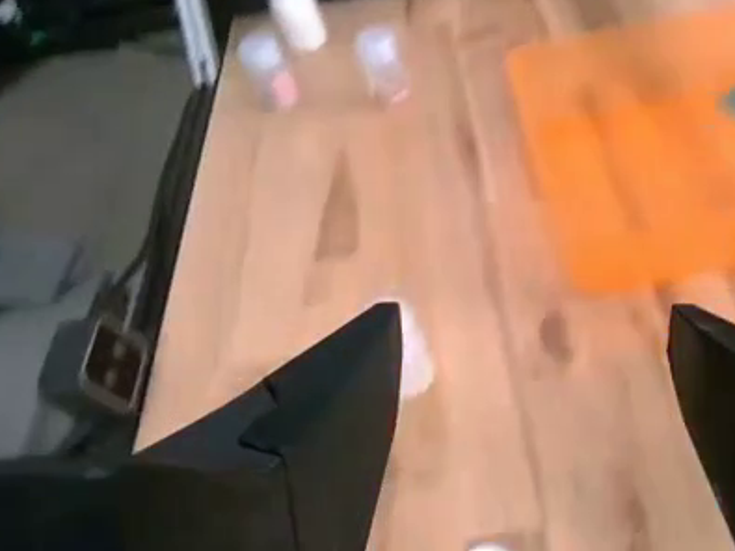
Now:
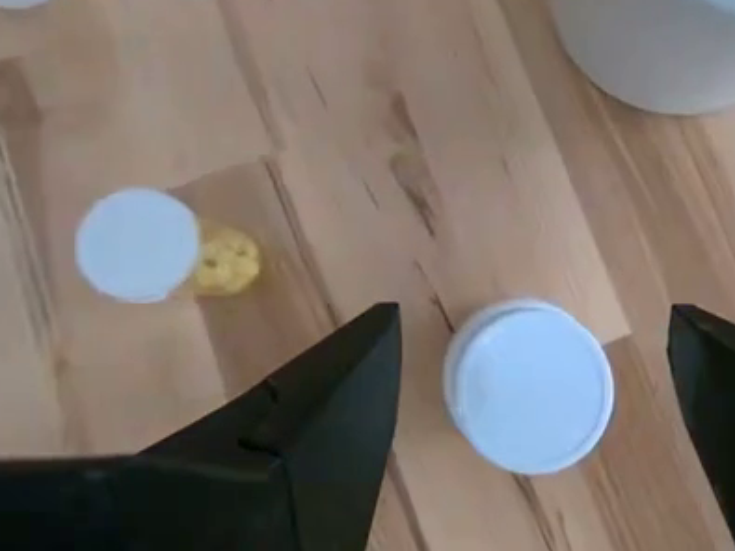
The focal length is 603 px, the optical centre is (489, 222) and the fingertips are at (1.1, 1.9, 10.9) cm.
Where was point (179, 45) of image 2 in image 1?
[490, 439]
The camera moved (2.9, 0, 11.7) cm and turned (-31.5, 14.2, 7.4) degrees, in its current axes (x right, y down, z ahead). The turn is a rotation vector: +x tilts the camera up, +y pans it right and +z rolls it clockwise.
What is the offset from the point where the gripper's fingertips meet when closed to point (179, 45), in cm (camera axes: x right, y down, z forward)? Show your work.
In image 1: (490, 439)
Lens distortion: small
Without the rotation = (490, 439) rotated by (31.5, -14.2, -7.4) degrees = (343, 106)
Disparity in x = 343 - 179 = 164 px
Pixels from centre = 343 - 489 = -146 px
Depth = (focal length * move right - pixels from centre * move ahead) / disparity = (603 * 2.9 - (-146) * 11.7) / 164 = (1748.7 - (-1708.2)) / 164 = 3456.9 / 164 = 21.1 cm
Right of the camera ≈ -11.0 cm
Down from the camera ≈ -6.2 cm
From the fingertips = (right, down, depth) - fingertips = (-11.0, -6.2, 21.1) - (1.1, 1.9, 10.9) = (-12.1, -8.1, 10.2) cm
If I closed now, would that point be between the fingertips? no
